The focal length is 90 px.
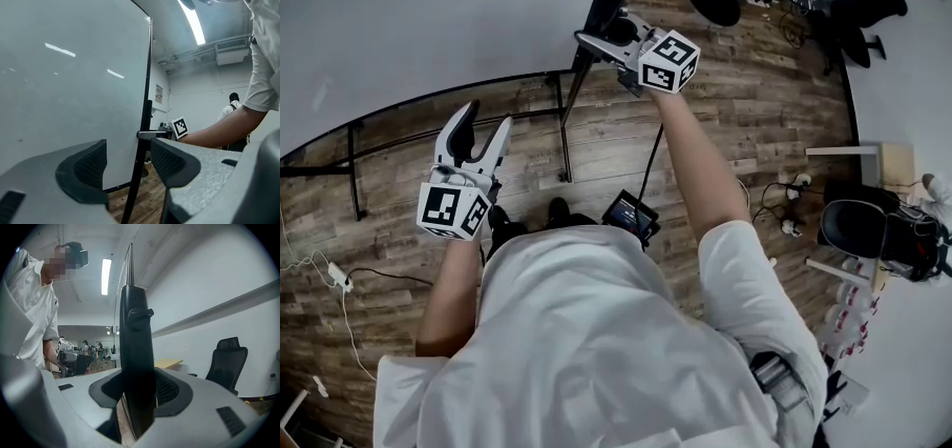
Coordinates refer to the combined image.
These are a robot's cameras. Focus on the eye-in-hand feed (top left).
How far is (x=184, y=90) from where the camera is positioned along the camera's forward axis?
9.919ft

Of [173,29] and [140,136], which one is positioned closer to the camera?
[140,136]

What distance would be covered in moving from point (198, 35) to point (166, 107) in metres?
2.516

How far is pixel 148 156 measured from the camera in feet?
7.315

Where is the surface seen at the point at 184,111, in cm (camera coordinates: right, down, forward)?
(159.6, 1.0, 295.9)

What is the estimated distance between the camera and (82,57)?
124 millimetres

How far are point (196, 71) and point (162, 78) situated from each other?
1.323 metres

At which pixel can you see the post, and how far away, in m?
(141, 141), 0.305 m

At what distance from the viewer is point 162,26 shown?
5.236ft

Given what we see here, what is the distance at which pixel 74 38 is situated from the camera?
4.13 inches

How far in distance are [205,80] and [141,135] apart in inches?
134.05

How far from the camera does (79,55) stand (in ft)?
0.391

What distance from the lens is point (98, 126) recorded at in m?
0.208

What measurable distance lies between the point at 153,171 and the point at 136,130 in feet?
6.894

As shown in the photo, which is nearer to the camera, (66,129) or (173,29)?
(66,129)

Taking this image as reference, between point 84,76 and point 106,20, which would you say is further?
point 106,20

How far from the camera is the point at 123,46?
9.74 inches

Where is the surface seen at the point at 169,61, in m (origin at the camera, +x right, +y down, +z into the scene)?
(1.083, -1.746, 2.718)
